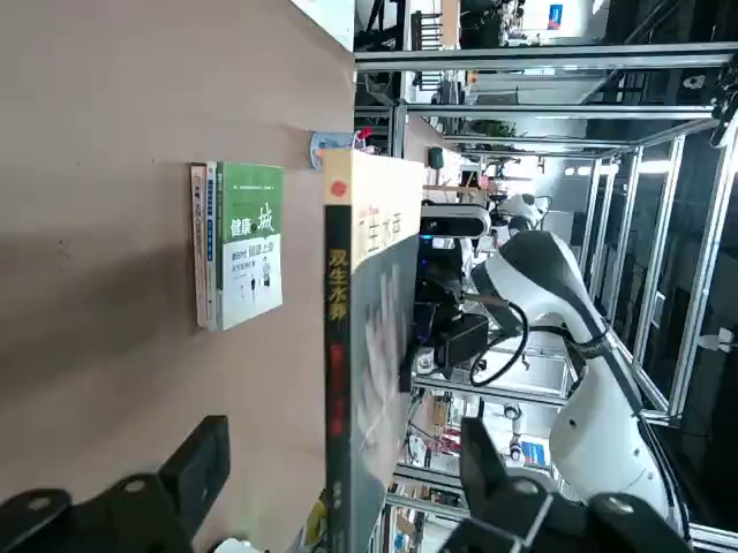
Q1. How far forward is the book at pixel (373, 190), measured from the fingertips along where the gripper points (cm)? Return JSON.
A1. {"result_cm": 4.2}

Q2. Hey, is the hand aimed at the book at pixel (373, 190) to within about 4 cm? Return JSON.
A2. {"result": false}

